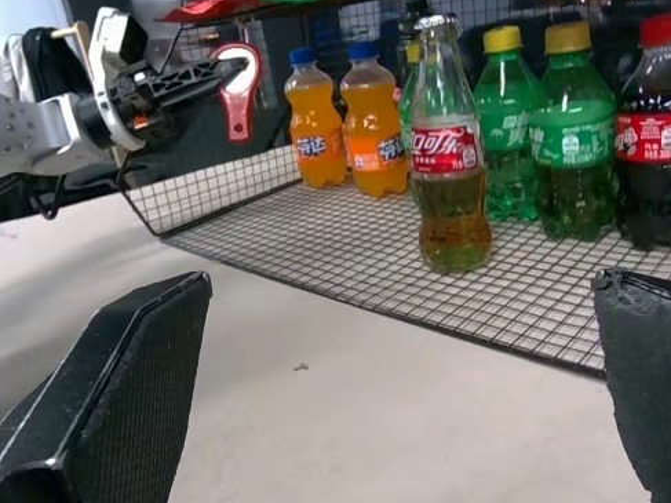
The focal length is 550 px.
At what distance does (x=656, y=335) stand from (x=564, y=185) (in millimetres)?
343

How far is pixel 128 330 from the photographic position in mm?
75

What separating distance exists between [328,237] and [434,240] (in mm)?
133

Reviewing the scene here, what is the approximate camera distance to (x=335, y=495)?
235mm

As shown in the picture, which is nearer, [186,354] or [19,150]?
[186,354]

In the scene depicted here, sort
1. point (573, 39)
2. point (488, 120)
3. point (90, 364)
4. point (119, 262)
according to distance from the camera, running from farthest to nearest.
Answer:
1. point (119, 262)
2. point (488, 120)
3. point (573, 39)
4. point (90, 364)

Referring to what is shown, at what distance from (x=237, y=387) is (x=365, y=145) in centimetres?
31.3

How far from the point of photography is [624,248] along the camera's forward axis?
393 mm

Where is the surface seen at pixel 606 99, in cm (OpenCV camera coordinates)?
(19.0, -10.6, 37.2)

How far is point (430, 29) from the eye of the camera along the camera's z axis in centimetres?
35.4

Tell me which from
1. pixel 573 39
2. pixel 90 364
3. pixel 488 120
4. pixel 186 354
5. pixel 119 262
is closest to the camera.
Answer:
pixel 90 364

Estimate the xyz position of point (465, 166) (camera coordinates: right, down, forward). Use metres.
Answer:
(0.088, -0.058, 0.368)

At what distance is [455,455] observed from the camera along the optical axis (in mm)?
243

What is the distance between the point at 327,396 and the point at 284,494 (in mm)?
66

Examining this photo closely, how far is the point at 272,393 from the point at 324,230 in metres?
0.235

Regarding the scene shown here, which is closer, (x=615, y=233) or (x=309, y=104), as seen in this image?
(x=615, y=233)

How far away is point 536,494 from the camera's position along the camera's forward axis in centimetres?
21.6

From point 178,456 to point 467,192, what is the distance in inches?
12.65

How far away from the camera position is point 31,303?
46.9 cm

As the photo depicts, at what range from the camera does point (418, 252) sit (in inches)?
17.56

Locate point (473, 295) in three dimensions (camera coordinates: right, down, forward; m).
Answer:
(0.093, 0.030, 0.366)

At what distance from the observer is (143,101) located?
447 millimetres

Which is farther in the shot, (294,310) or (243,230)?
(243,230)
